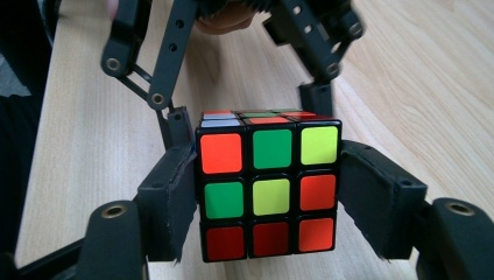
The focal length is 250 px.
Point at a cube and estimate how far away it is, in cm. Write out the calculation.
Position in the image: (268, 193)
Endpoints: (196, 186), (337, 184)
Apparent size = √((337 − 196)² + (186 − 184)²) = 141 px
Real size ≈ 4.9 cm
Depth = focal length × real size ÷ apparent size = 250 × 4.9 ÷ 141 = 8.7 cm
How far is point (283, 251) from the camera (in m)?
0.090
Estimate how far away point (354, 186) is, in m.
0.083
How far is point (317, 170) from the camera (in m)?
0.087
